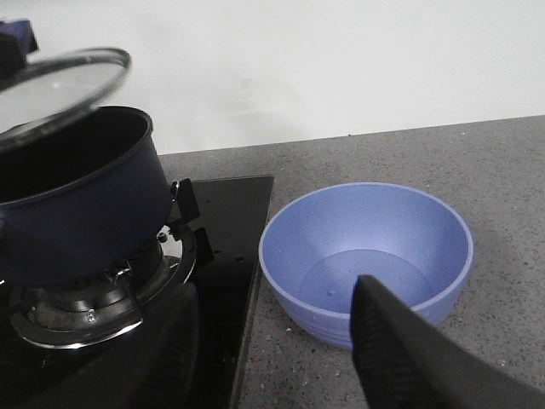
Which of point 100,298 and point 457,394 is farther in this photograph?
point 100,298

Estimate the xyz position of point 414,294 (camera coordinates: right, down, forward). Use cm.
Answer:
(10.8, 7.7, 32.8)

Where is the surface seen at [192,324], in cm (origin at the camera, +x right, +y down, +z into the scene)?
(-2.1, 3.3, 10.7)

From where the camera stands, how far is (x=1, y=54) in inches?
10.89

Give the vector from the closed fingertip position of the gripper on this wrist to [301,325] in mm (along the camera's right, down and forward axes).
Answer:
(17, 58, 173)

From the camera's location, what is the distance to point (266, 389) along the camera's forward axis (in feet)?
0.970

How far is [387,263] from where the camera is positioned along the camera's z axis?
36.0 cm

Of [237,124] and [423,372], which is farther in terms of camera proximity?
[237,124]

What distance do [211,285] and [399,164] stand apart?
281 millimetres

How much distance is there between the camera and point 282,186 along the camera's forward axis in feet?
1.709

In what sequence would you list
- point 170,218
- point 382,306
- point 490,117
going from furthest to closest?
point 490,117 > point 170,218 > point 382,306

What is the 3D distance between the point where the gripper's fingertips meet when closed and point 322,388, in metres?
0.203

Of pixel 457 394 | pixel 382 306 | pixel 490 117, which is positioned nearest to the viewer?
pixel 457 394

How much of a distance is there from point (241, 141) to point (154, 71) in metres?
0.155

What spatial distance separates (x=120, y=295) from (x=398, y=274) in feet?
0.791

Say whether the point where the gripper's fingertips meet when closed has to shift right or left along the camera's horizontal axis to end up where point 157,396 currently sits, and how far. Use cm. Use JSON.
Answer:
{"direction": "left", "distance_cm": 2.3}

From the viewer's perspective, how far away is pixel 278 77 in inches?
22.70

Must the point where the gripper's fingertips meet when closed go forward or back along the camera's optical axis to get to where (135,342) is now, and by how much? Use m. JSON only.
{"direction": "back", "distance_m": 0.036}

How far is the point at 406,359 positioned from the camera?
76mm

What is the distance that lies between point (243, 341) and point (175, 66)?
39.4 centimetres

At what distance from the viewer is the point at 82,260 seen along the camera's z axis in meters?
0.315

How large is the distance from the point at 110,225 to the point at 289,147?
33.3 centimetres

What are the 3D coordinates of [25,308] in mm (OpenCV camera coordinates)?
(-229, 103, 384)

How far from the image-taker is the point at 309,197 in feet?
1.189

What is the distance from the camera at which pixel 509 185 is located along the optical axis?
1.475 ft

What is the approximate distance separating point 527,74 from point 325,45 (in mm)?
274

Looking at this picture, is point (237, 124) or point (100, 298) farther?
point (237, 124)
